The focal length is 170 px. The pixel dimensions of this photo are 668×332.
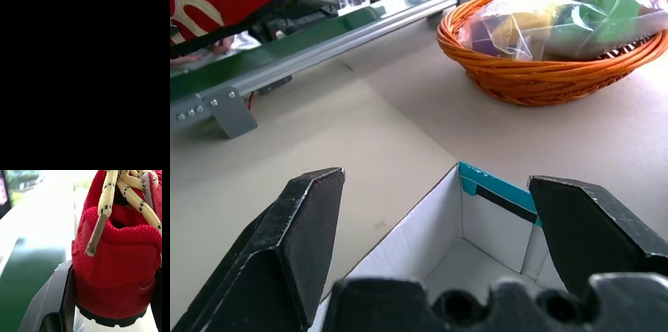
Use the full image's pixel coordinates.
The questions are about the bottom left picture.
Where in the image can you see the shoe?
(120, 251)

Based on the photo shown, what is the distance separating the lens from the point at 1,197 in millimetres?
520

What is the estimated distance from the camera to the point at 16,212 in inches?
21.06

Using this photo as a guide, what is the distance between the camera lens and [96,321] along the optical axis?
0.09 meters

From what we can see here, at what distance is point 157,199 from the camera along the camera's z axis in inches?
3.07

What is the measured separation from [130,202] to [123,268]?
28mm

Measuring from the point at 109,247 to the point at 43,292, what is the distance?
0.03 meters

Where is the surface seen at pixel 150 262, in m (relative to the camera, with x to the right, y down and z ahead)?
(0.027, 0.004, 0.065)

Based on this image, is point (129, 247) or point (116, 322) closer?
point (129, 247)

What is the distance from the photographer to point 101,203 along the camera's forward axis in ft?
0.21

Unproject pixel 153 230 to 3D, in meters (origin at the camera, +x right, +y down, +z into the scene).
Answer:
(0.027, -0.008, 0.062)

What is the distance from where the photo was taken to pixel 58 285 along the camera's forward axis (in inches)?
2.81

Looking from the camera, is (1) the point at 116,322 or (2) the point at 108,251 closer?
(2) the point at 108,251

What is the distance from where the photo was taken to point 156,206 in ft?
0.24

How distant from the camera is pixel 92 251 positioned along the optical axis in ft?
0.21

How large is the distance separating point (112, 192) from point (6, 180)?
0.54 meters

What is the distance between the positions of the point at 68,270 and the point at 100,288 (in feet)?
0.06

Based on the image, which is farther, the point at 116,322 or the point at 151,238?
the point at 116,322
